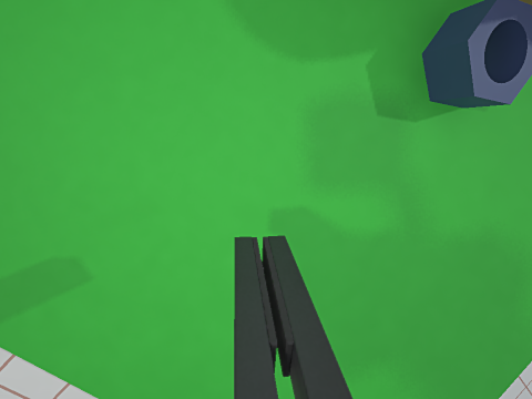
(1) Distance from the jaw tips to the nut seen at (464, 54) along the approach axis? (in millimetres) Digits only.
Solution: 58
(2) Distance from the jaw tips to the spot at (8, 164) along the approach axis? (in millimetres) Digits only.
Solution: 24
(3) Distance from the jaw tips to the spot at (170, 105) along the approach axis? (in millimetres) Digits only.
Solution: 42
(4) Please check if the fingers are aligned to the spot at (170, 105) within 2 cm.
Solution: No
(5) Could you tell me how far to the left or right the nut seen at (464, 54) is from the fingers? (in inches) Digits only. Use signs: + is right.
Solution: 3.4
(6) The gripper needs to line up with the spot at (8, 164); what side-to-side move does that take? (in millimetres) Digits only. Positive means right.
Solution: -83
